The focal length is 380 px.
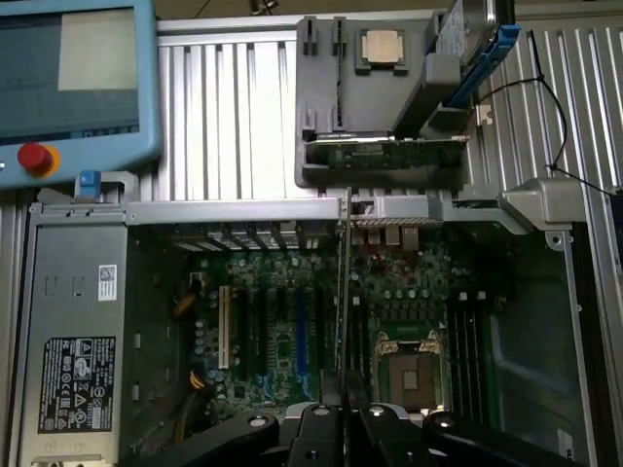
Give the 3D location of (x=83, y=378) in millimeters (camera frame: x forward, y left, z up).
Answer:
(265, 159, -99)

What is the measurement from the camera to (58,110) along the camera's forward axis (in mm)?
434

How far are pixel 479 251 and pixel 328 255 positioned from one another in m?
0.17

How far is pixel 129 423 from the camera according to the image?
0.28m

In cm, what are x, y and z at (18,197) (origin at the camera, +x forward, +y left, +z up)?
(44.9, 34.7, 4.9)

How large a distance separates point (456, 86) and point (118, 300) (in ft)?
1.06

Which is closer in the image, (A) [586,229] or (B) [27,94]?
(A) [586,229]

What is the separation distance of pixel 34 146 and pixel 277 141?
0.859ft

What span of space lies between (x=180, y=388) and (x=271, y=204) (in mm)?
230

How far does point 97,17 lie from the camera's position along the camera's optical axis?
0.45 m

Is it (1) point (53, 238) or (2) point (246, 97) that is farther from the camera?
(2) point (246, 97)

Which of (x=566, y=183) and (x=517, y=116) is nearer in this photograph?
(x=566, y=183)

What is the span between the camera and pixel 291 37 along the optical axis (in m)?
0.49

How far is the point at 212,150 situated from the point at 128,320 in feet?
0.82

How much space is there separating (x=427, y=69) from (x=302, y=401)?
0.35m

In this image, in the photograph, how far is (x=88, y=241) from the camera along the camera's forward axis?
278 millimetres

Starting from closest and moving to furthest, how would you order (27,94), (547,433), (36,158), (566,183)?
(566,183) → (547,433) → (36,158) → (27,94)

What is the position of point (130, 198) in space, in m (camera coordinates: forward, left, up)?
(0.308, 0.145, 0.031)

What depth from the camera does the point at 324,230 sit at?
12.72 inches

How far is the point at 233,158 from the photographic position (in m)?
0.46

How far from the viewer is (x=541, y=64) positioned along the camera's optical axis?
0.49m

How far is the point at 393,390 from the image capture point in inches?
15.98

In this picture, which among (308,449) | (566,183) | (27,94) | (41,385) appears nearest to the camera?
(308,449)
